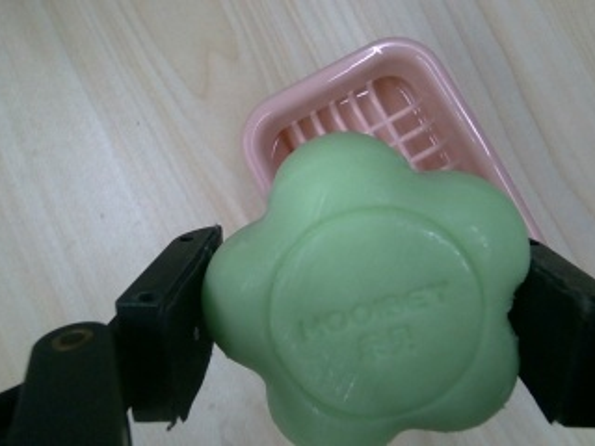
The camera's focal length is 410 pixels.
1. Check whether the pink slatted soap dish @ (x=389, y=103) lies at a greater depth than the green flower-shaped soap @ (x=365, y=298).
yes
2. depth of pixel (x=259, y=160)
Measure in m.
Its depth is about 0.156 m.
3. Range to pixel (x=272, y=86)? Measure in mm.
189 mm or so.
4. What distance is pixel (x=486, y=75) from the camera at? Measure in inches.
Roughly 7.2 in from the viewpoint.
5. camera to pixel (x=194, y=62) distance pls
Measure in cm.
Maybe 19.2 cm.
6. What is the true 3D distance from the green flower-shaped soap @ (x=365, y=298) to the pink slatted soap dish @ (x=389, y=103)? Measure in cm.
Around 12.7 cm, point to point.
